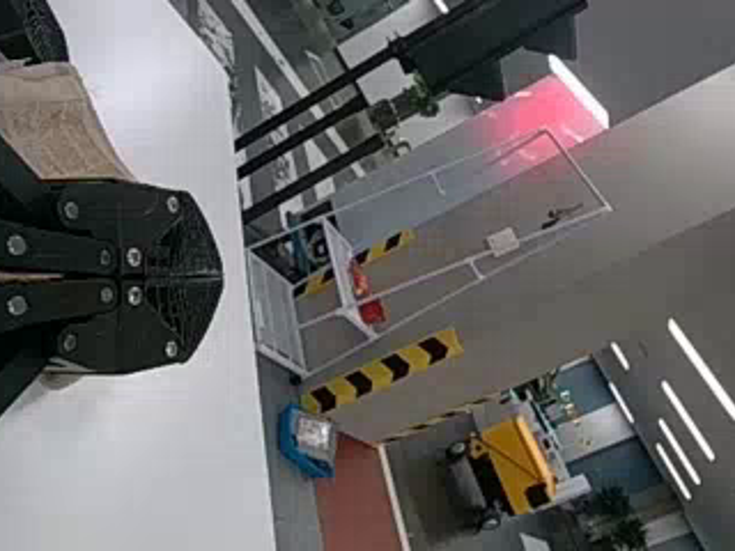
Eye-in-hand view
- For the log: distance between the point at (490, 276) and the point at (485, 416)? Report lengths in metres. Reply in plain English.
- In the real scene, the point at (490, 276) and the point at (485, 416) are separated by 4.33m, point to point.
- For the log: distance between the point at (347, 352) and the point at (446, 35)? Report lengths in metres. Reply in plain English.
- In the real scene, the point at (347, 352) and the point at (446, 35) are separated by 1.43m, point to point.
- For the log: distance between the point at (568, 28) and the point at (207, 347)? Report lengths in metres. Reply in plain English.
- In the real scene, the point at (568, 28) and the point at (207, 347) are separated by 2.15m, point to point.
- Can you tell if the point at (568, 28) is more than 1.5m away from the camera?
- Yes
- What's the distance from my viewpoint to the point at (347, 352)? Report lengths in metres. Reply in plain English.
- The point at (347, 352) has a depth from the camera of 2.30m.
